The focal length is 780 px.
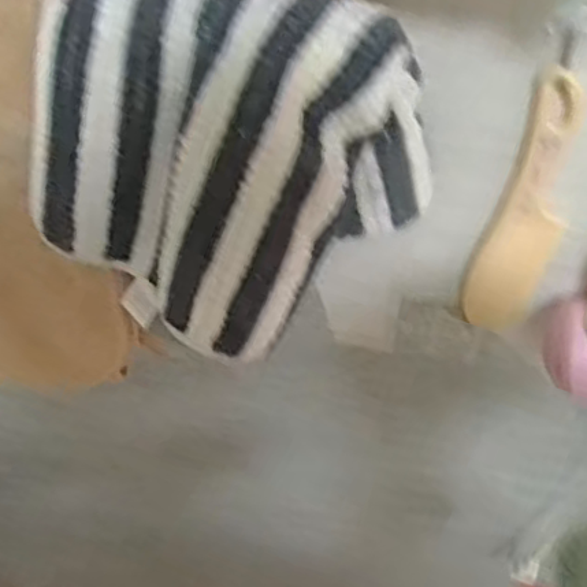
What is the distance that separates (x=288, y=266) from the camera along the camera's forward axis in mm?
412

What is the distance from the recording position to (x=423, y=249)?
1.893ft

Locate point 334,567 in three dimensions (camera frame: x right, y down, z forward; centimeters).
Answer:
(5.4, 35.9, 99.6)

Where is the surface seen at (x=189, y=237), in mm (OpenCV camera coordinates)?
(-53, -28, 403)

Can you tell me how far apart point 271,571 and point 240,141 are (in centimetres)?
79.5

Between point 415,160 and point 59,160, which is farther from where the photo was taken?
point 415,160

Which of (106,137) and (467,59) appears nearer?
(106,137)

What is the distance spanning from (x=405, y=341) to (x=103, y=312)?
0.252m

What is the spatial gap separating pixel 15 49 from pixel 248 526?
2.427 ft

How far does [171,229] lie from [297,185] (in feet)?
0.240

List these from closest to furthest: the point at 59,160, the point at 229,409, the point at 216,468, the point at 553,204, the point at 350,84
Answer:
the point at 350,84, the point at 59,160, the point at 553,204, the point at 229,409, the point at 216,468

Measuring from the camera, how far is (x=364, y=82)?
1.203 feet

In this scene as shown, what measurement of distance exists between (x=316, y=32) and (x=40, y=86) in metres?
0.138

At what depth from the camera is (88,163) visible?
0.404m

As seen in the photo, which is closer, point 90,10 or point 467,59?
point 90,10

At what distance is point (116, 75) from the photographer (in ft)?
1.254

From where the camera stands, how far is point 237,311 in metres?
0.417

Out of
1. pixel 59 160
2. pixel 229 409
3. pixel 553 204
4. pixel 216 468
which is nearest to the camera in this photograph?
pixel 59 160

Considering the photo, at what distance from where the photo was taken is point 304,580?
3.356 feet

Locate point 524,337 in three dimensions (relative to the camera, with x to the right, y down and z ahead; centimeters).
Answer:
(17.7, 3.4, 59.5)

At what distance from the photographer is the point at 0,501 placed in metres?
1.028

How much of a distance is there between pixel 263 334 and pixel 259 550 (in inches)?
26.33

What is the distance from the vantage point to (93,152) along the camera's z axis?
401 mm
